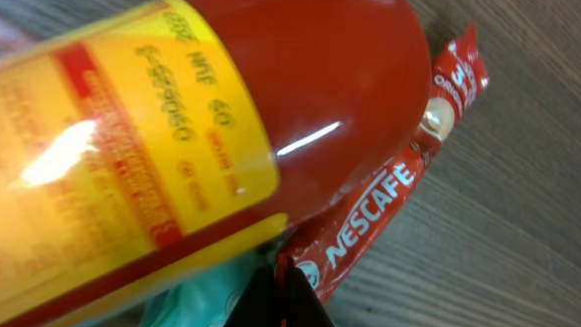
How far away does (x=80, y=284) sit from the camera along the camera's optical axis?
4.8 cm

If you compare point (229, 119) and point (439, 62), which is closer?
point (229, 119)

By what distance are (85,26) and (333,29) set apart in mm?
79

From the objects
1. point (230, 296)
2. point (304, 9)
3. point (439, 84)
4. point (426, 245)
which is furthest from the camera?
point (426, 245)

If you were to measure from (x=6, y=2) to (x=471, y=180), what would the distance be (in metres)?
0.193

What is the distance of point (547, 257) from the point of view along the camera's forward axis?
0.189m

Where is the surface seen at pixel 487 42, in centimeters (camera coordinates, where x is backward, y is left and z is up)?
(-16.1, -9.7, 6.0)

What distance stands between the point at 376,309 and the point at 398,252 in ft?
0.088

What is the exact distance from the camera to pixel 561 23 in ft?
0.596

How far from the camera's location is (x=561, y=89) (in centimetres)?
18.5

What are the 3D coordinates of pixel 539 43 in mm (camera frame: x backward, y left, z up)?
(-176, -133, 64)

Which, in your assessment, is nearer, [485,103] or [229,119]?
[229,119]

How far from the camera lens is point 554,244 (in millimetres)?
191

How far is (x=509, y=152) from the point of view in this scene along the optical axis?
172mm

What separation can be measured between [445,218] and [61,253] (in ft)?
0.510

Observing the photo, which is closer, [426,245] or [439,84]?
[439,84]

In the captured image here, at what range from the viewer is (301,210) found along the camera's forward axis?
67 mm

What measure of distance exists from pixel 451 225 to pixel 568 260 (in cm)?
10.1

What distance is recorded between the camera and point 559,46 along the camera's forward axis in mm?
182

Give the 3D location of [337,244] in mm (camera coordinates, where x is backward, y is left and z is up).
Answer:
(-113, -16, -28)

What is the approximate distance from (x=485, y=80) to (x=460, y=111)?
0.023 metres

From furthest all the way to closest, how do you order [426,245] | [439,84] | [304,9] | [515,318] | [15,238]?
[515,318], [426,245], [439,84], [304,9], [15,238]

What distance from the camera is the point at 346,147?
0.214 feet
